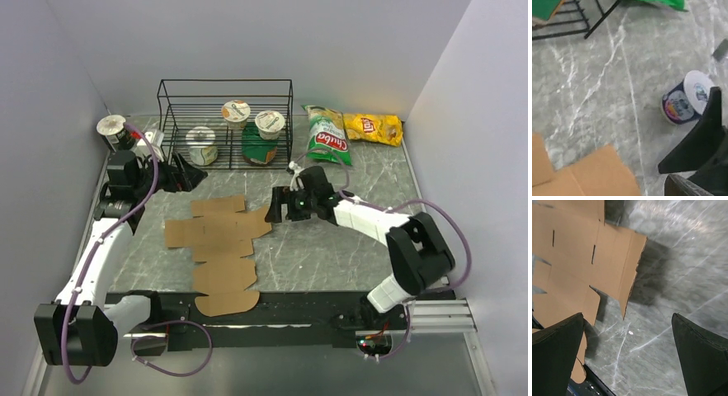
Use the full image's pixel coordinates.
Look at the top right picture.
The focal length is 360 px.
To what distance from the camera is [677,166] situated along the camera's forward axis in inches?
17.58

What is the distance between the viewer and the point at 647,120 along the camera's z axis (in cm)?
54.0

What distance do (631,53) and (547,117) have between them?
0.655ft

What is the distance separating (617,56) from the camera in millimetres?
553

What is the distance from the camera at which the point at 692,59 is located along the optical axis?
0.671 meters

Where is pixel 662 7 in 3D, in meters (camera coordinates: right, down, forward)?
(0.056, -0.161, 0.679)

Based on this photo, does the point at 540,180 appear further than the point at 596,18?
No

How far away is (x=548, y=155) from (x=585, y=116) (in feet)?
0.265

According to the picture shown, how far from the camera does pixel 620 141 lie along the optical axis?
0.491m

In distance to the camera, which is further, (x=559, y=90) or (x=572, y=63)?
(x=572, y=63)

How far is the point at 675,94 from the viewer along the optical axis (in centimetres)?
53.4

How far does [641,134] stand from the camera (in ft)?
1.705

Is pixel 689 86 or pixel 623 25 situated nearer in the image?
pixel 689 86

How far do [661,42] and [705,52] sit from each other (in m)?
0.115

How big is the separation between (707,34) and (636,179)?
1.219 feet

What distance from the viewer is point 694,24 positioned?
72.4cm

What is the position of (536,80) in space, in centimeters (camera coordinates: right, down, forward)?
(-11.8, -2.2, 44.4)
